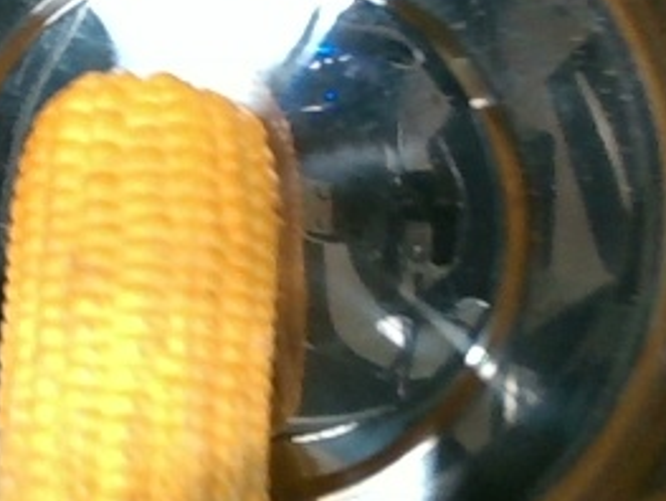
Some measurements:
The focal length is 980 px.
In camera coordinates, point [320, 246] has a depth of 23.3 centimeters.
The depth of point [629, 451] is 21.0 centimeters.
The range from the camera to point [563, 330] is 22.5 centimeters.
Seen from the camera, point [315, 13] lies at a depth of 22.2 centimeters.
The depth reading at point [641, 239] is 21.1 centimeters.
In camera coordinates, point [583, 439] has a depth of 22.0 centimeters.
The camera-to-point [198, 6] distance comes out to 22.2 centimeters.
